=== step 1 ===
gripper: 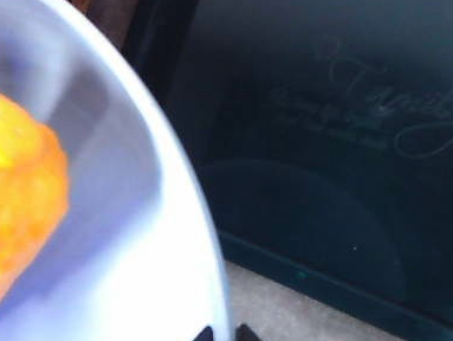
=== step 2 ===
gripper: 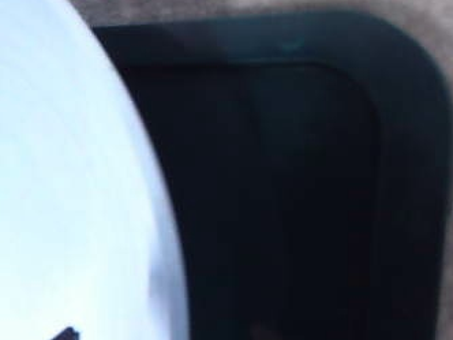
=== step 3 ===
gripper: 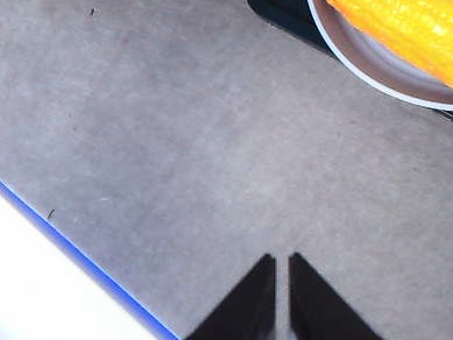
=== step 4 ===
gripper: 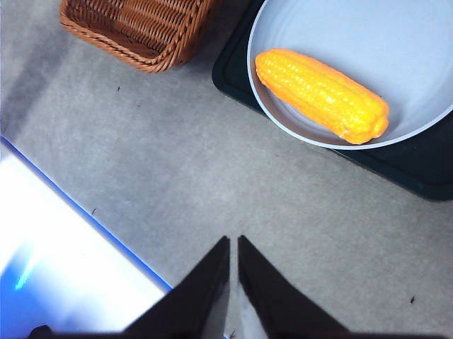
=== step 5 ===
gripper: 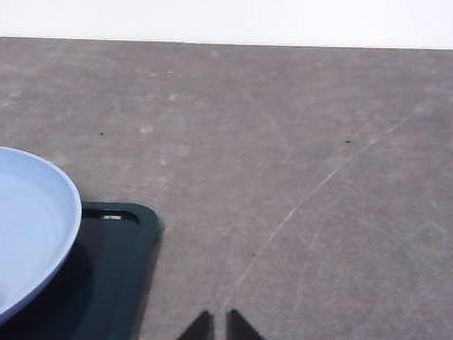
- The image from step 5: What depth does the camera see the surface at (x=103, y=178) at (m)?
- 0.394 m
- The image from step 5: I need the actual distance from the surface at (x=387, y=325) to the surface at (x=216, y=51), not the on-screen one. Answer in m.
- 0.481 m
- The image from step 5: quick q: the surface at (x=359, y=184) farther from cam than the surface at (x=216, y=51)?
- nope
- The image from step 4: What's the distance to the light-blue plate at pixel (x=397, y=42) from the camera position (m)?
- 0.291 m
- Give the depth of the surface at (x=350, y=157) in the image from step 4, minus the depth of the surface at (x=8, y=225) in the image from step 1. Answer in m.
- 0.163 m
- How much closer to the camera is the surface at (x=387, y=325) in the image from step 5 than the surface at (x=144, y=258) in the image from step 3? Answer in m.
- 0.102 m
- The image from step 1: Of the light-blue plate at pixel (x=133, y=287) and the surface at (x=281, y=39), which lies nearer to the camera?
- the light-blue plate at pixel (x=133, y=287)
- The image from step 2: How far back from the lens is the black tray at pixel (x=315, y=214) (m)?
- 0.130 m
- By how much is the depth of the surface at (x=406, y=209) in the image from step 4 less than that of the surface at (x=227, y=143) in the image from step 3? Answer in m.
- 0.084 m
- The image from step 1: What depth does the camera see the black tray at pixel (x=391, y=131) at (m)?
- 0.212 m
